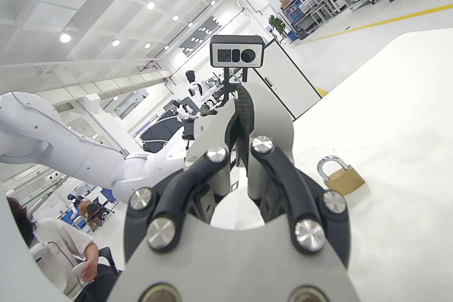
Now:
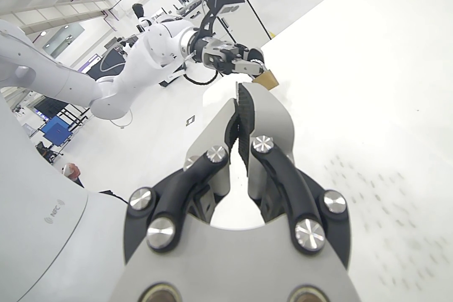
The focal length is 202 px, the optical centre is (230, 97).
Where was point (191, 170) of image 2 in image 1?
on the gripper
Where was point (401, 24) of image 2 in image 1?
out of view
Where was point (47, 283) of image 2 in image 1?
out of view
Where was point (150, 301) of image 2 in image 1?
on the gripper
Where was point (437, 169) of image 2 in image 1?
out of view
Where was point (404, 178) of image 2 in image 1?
out of view
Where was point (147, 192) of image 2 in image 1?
on the gripper
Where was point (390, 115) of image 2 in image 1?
out of view
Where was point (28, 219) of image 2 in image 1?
out of view
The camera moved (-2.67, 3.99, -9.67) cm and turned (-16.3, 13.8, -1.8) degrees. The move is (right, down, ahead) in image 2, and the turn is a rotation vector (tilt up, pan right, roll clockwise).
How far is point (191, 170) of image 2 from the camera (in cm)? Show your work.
Same point in image 1: it moves with the camera, so can't triangulate
Depth ≈ 8.0 cm
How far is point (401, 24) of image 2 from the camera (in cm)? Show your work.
Same point in image 1: out of view, so can't triangulate
Depth ≈ 37.6 cm
